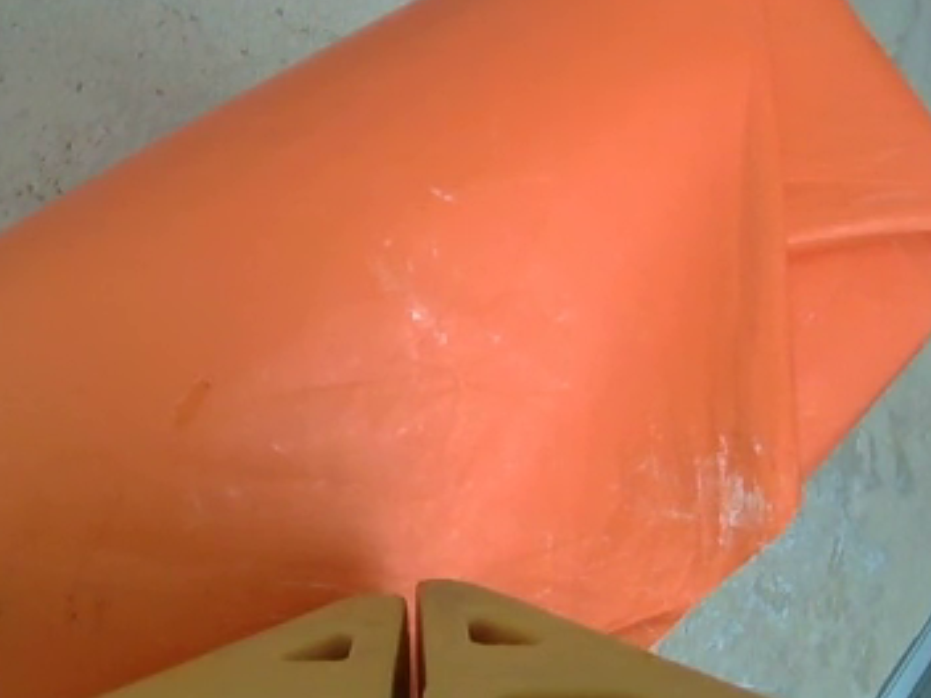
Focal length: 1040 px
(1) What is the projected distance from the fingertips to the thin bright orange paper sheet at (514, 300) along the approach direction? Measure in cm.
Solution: 2.1 centimeters
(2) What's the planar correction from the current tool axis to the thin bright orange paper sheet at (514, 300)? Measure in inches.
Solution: Right 0.4 inches and up 0.9 inches
